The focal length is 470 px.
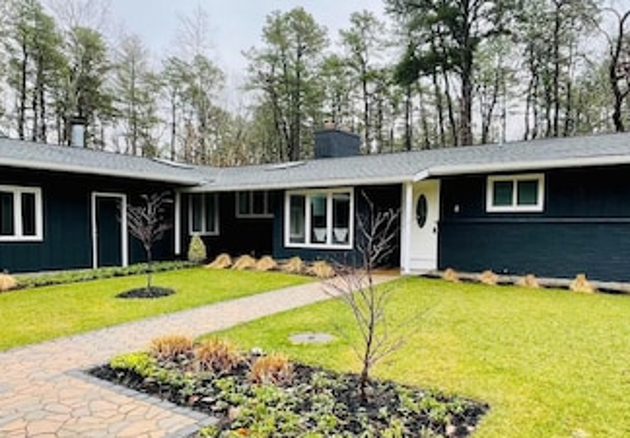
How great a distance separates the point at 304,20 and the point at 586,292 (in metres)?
19.0

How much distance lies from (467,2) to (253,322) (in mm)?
17017

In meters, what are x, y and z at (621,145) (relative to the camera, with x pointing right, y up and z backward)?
(6.44, 1.56, -9.85)

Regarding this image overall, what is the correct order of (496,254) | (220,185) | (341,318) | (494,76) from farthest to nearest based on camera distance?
(494,76), (220,185), (496,254), (341,318)

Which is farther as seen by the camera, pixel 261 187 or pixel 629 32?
pixel 629 32

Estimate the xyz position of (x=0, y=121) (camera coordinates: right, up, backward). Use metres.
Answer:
(-13.82, 4.28, -20.75)

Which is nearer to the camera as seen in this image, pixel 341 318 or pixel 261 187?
pixel 341 318

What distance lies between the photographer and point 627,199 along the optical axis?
9224 millimetres

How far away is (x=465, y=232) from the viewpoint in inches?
422

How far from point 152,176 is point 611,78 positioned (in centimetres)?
1776

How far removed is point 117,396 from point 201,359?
839 millimetres

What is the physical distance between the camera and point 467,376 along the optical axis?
4121mm

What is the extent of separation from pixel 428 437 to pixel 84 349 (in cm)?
382

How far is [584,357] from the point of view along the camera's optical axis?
4.69 meters

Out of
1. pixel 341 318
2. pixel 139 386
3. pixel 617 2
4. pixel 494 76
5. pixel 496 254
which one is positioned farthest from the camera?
pixel 494 76

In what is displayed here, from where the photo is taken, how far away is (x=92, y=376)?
164 inches

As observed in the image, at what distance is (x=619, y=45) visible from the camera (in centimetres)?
1841

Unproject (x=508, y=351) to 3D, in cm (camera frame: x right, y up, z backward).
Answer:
(203, -138, -487)

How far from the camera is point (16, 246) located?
10.3 m

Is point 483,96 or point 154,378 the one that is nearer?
point 154,378

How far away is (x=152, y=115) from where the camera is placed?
24170 mm

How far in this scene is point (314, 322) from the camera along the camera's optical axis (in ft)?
20.5

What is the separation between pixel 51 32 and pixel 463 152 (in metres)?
18.1
